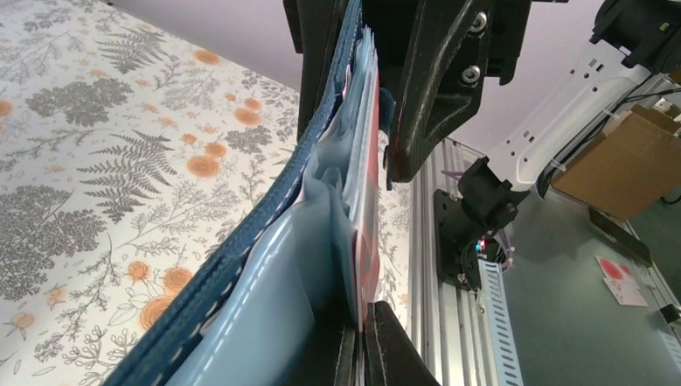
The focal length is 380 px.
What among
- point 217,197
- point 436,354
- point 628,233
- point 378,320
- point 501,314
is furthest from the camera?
point 628,233

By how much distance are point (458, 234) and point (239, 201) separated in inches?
12.89

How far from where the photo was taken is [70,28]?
610 millimetres

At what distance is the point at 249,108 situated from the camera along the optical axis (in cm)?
65.0

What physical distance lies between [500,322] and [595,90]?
0.326 metres

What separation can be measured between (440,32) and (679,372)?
2.624ft

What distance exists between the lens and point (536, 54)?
71.3 cm

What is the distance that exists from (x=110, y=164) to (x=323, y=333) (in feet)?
1.582

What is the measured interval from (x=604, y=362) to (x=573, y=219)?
1.169ft

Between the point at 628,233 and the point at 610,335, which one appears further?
the point at 628,233

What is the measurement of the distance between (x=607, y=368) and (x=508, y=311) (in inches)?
6.82

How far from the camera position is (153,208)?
17.57 inches

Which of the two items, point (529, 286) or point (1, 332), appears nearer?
point (1, 332)

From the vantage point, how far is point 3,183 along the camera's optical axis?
39.9cm

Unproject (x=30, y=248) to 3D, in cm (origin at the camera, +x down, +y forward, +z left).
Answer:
(5.2, 36.7, 29.4)

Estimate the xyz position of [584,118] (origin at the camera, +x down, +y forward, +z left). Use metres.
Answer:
(-0.086, 0.425, -0.284)

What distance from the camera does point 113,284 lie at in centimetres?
37.3

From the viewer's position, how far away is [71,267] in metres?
0.369

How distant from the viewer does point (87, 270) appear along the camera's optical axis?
1.224 ft

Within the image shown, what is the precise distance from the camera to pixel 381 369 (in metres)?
0.062

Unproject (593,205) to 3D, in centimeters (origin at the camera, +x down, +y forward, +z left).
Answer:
(3.0, 88.9, -61.3)

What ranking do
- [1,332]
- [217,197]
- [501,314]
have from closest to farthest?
[1,332], [217,197], [501,314]

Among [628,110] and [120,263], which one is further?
[628,110]
